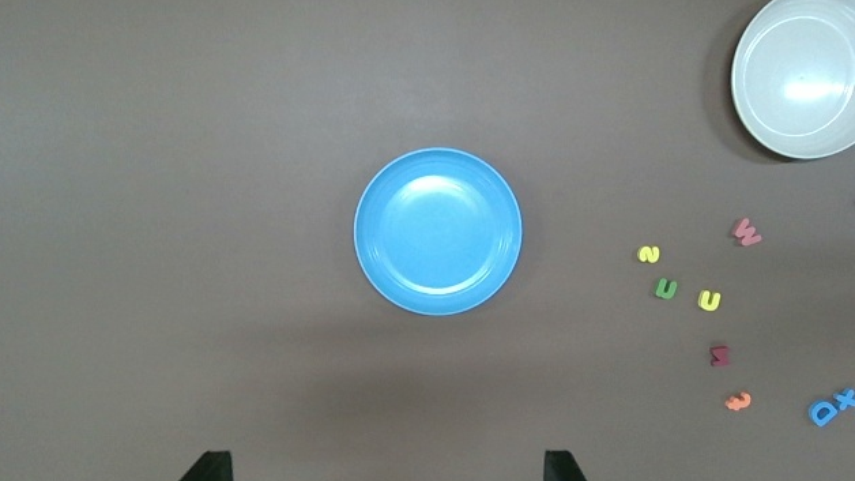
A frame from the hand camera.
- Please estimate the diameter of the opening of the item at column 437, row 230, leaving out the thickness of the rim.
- 7.3 inches.
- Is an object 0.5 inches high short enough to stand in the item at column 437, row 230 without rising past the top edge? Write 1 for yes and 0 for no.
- 1
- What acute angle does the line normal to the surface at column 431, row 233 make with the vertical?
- 1°.
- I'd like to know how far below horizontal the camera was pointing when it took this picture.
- 84°.
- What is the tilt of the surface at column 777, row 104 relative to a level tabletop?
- 0°.
